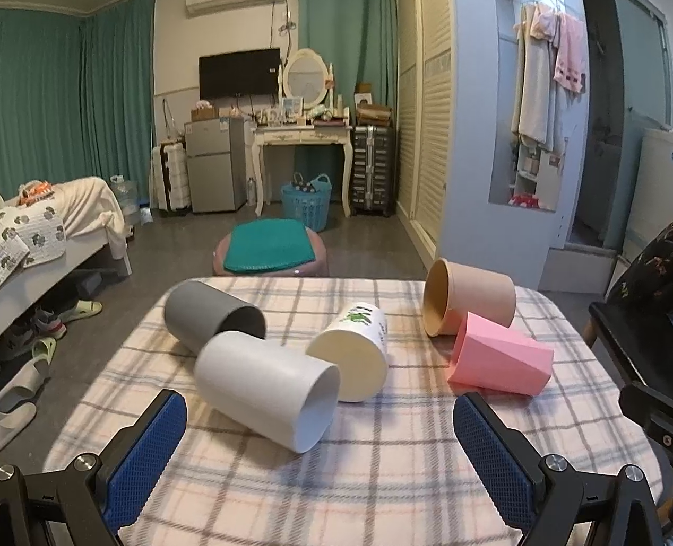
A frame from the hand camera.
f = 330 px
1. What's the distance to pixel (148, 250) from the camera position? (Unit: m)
1.962 m
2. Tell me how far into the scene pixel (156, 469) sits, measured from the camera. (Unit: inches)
2.8 in
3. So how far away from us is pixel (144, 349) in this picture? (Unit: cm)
32.3 cm
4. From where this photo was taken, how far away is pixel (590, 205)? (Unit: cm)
212.9 cm
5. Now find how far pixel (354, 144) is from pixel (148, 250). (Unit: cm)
165.8 cm
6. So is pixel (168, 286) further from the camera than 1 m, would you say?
yes
